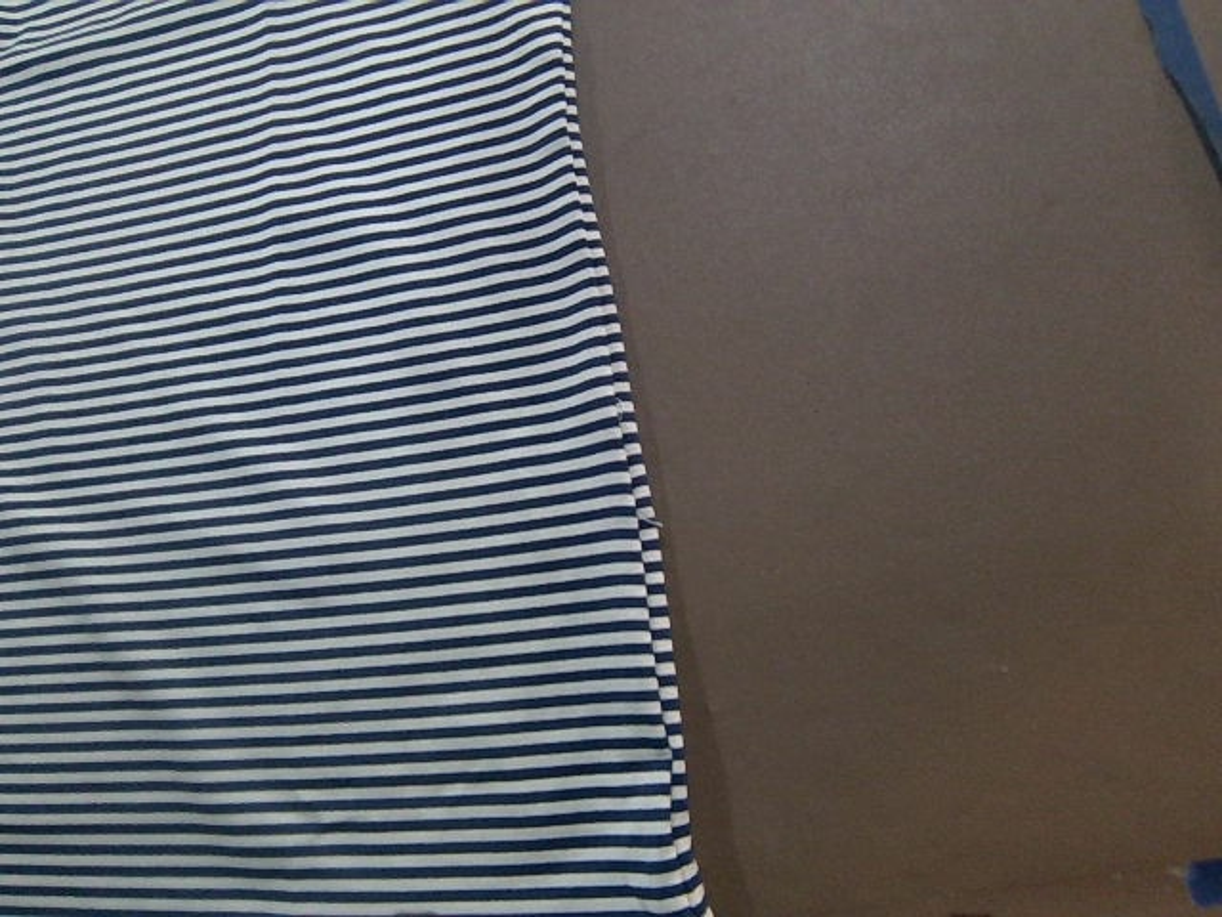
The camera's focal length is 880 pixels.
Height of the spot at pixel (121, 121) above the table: 0mm
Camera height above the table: 249mm
